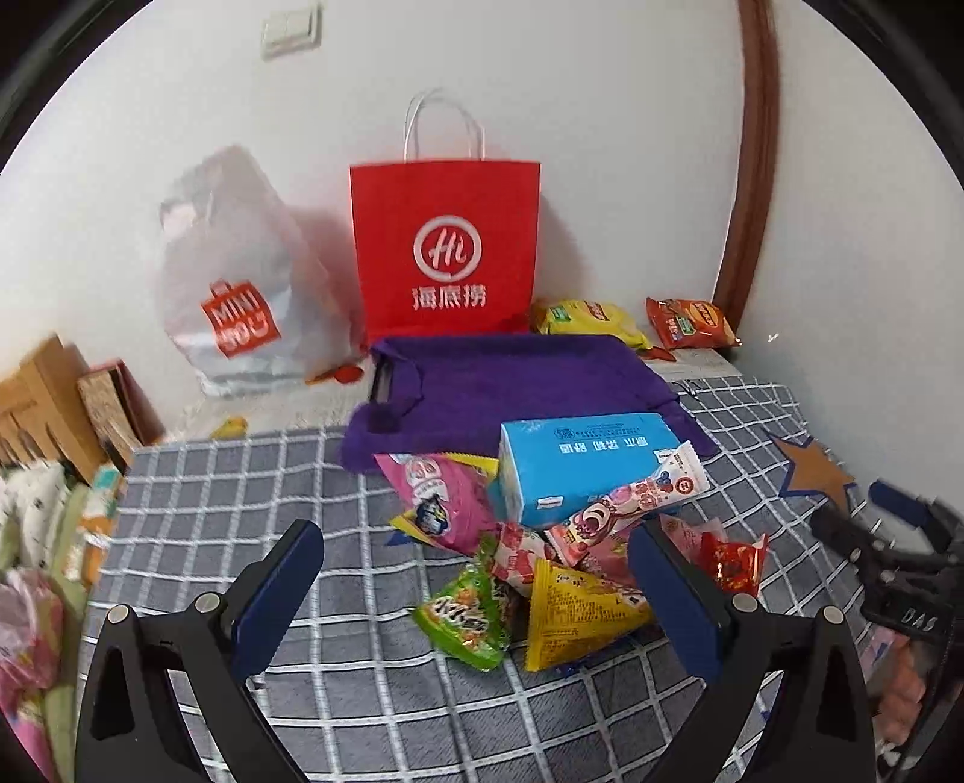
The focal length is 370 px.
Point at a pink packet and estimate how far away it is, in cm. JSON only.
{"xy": [446, 496], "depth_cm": 23.8}
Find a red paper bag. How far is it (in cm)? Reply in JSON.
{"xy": [443, 232], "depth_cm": 41.3}
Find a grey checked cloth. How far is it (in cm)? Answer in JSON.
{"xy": [356, 691], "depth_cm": 17.6}
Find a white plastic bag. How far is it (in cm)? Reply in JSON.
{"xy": [246, 303], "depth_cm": 36.8}
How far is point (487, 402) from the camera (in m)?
0.427
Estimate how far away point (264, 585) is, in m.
0.070
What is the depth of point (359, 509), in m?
0.301
